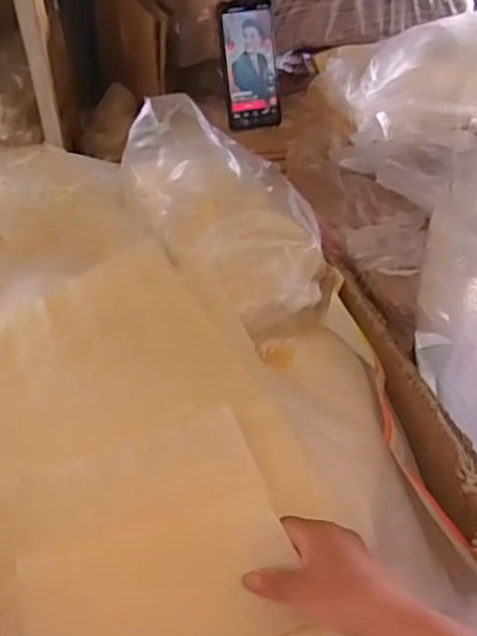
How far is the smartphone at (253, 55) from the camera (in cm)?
84.7
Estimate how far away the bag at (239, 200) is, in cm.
68.9
